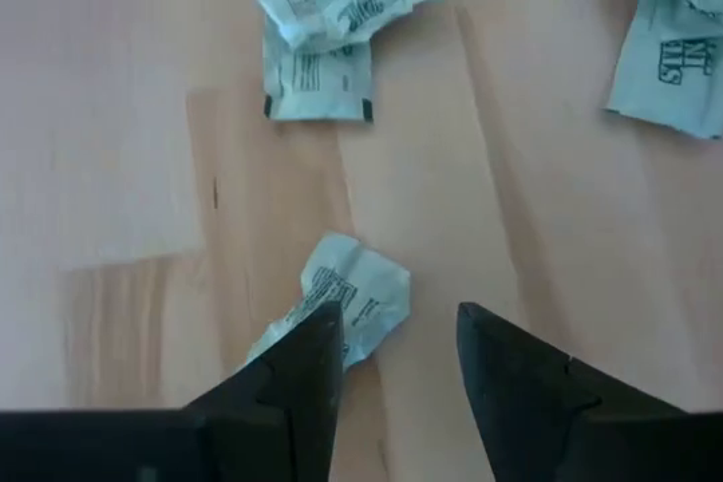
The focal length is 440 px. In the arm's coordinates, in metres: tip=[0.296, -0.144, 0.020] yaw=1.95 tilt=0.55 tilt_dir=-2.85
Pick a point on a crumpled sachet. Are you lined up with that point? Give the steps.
Crumpled sachet: at (371, 291)
Going straight down, the gripper lands at: (398, 321)
Error right in the picture ≈ -0.007 m
Error up in the picture ≈ 0.008 m
Picture right, in the arm's axes = (cos(yaw), sin(yaw)) = (cos(1.95), sin(1.95)) = (-0.370, 0.929)
Picture up, in the arm's axes = (-sin(yaw), cos(yaw)) = (-0.929, -0.370)
Move = error right * picture right + error up * picture up = -0.007 * (-0.370, 0.929) + 0.008 * (-0.929, -0.370) = (-0.005, -0.009) m
Target = tip + move = (0.296, -0.144) + (-0.005, -0.009) = (0.291, -0.153) m
Length of the move = sqrt((-0.005)^2 + (-0.009)^2) = 0.010 m
Lined up (within 0.02 m)? 0.010 < 0.02, so yes
